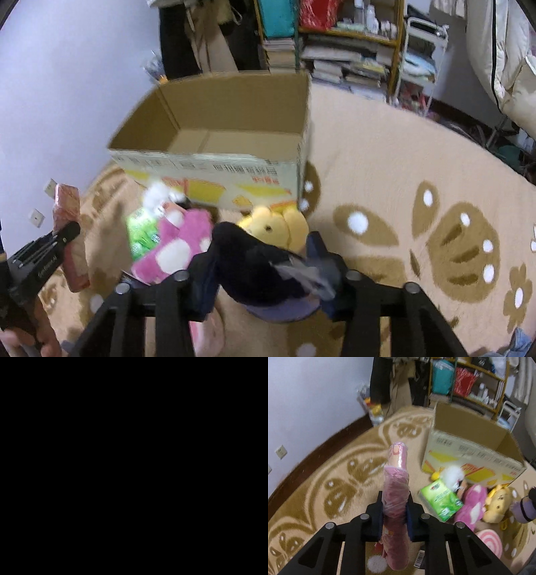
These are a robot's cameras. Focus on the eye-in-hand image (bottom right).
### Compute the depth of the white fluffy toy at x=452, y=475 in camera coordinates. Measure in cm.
About 20.4 centimetres from the camera.

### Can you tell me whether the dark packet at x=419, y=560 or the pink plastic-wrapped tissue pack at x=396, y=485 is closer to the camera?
The pink plastic-wrapped tissue pack, by the look of it.

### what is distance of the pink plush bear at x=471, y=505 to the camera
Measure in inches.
Close to 6.7 inches.

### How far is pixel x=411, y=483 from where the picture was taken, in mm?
Around 243 millimetres.

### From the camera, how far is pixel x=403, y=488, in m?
It's 0.094 metres away.

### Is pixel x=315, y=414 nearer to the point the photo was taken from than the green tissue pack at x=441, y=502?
No

